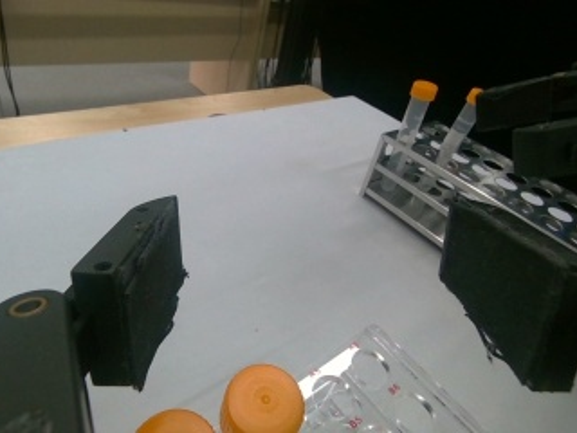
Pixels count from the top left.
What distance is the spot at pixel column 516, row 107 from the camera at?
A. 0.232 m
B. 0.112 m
A
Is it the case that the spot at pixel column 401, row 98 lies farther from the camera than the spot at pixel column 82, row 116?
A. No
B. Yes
B
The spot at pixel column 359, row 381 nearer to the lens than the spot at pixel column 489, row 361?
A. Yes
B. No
A
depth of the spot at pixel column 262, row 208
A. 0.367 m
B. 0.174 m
A
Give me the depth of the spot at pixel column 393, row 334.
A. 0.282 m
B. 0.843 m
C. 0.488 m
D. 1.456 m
A
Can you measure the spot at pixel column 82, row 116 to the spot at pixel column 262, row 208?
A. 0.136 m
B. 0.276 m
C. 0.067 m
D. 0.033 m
B
